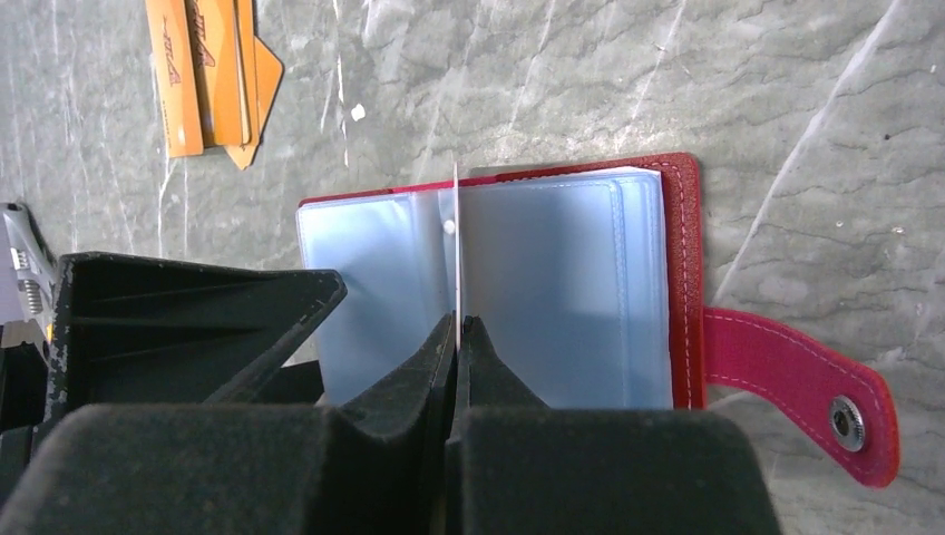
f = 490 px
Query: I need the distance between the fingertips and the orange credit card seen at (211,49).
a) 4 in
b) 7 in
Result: b
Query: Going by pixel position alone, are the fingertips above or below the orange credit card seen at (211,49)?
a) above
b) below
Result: b
